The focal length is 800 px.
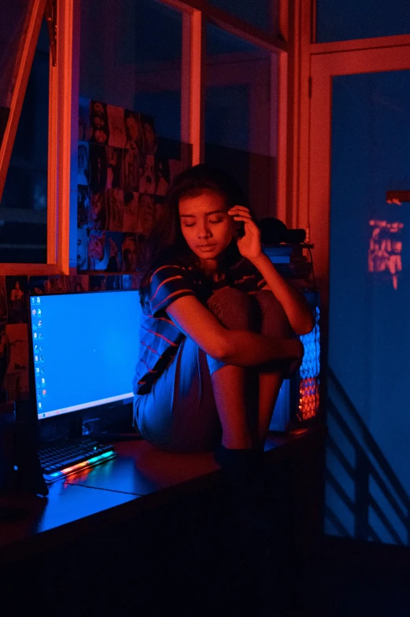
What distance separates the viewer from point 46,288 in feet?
7.36

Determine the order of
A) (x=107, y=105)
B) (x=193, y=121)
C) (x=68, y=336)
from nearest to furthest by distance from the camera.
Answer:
1. (x=68, y=336)
2. (x=107, y=105)
3. (x=193, y=121)

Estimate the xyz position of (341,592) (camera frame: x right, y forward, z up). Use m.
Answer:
(0.51, 2.99, -1.07)

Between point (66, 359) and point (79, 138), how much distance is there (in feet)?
2.26

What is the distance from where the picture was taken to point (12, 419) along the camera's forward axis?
1720 mm

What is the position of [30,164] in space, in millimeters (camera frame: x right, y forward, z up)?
(-496, 2258, 410)

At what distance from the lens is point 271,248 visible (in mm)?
2852

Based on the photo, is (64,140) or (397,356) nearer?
(64,140)

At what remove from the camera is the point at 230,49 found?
3227 mm

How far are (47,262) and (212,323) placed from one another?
22.6 inches

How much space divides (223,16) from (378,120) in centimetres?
78

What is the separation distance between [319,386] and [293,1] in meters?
1.71

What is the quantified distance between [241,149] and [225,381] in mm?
1606

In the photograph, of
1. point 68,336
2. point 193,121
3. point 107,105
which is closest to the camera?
point 68,336

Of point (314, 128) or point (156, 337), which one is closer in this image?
point (156, 337)

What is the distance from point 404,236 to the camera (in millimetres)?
3277

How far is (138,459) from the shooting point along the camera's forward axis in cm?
212

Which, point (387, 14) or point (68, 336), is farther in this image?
point (387, 14)

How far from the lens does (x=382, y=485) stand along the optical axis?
10.9ft

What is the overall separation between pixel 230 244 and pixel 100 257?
406mm

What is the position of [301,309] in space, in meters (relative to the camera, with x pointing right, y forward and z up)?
(0.29, 2.34, 0.00)

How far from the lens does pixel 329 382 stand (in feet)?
11.3

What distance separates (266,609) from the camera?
2201 millimetres
